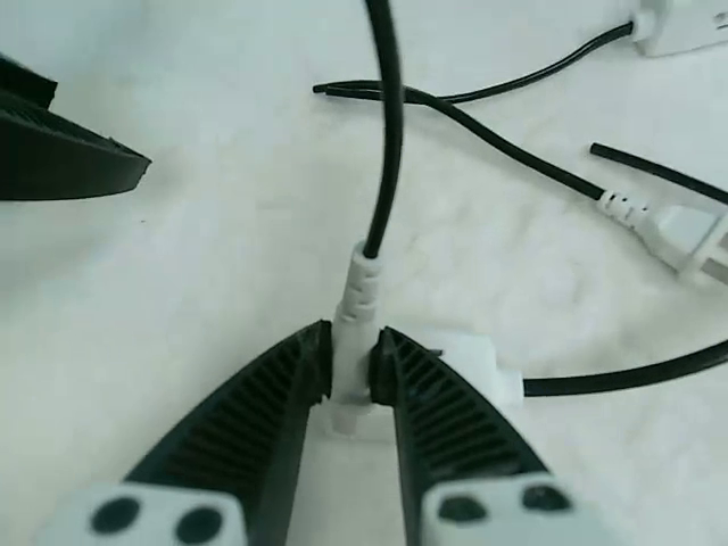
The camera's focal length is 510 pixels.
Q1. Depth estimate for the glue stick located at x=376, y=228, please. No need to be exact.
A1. I can't spot any glue stick.

